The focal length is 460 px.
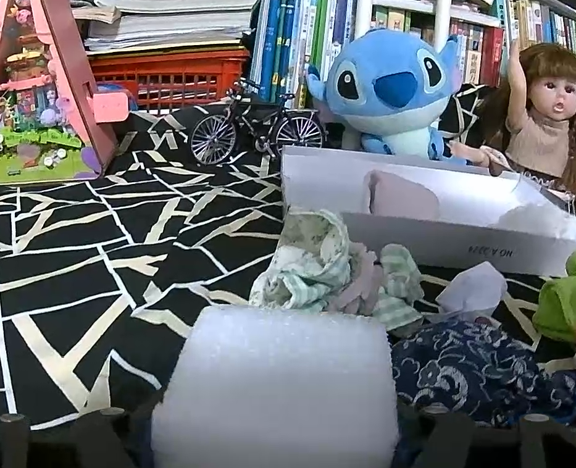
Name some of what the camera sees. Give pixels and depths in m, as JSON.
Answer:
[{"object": "white foam block", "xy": [280, 402], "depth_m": 0.106}, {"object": "model bicycle", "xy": [254, 130], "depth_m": 0.557}, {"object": "triangular toy house", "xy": [31, 92], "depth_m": 0.423}]

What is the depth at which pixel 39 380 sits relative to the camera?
0.17 m

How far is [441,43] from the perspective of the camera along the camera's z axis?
559mm

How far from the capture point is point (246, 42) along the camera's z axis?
22.31 inches

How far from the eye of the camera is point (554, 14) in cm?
61.1

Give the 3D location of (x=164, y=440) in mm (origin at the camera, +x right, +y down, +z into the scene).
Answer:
(-29, 48, 98)

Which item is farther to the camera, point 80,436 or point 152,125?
point 152,125

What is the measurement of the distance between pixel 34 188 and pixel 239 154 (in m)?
0.25

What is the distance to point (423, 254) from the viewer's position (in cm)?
31.3

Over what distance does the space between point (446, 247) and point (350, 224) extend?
7.2cm

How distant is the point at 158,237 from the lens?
0.32 metres

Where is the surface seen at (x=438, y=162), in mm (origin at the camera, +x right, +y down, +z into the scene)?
(175, -85, 515)

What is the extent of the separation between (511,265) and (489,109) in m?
0.35

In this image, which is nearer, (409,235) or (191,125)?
(409,235)

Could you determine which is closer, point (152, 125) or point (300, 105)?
point (152, 125)

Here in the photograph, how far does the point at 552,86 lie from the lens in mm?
505

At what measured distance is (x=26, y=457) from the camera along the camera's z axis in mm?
69

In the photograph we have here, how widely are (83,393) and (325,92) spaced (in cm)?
44.8
